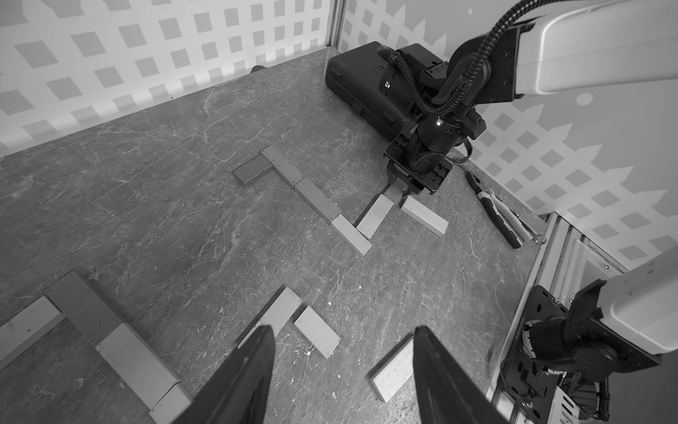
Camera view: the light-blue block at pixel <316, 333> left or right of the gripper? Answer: left
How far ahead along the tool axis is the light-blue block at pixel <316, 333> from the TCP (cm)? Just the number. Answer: 14.3
